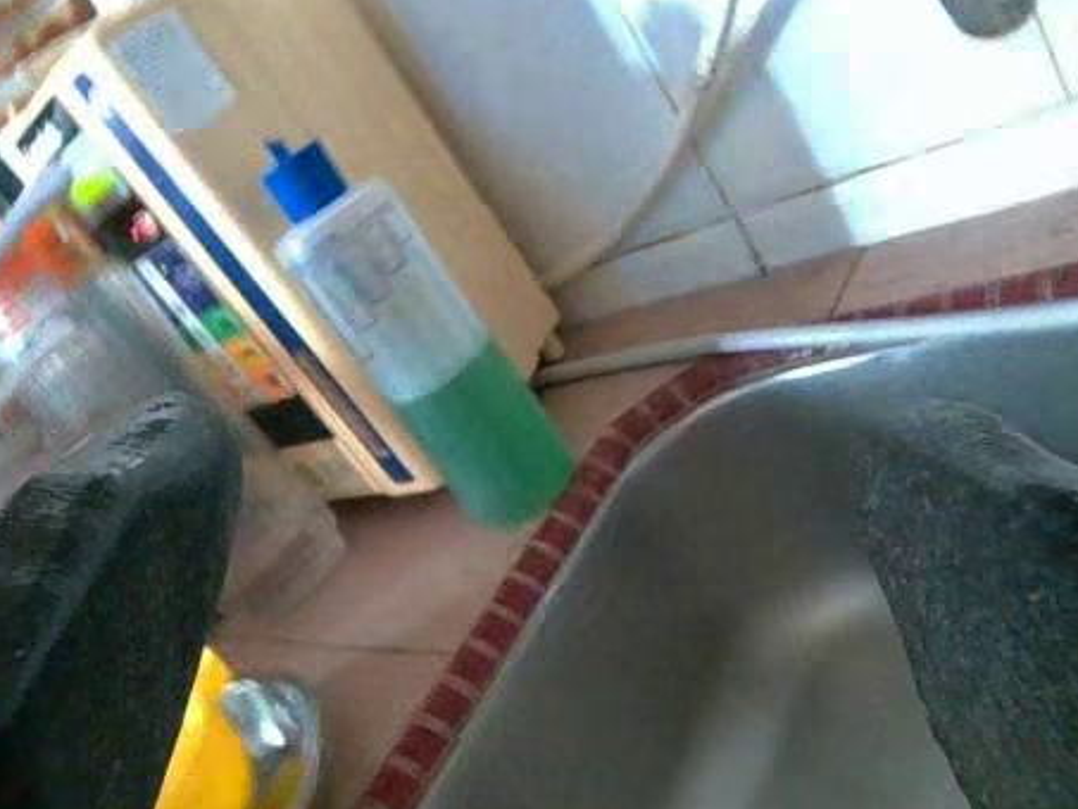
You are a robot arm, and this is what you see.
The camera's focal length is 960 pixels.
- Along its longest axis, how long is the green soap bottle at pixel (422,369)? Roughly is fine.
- Approx. 20 cm
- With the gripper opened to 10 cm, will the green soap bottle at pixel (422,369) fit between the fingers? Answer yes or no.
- Yes
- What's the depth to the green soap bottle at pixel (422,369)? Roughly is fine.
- Approx. 42 cm
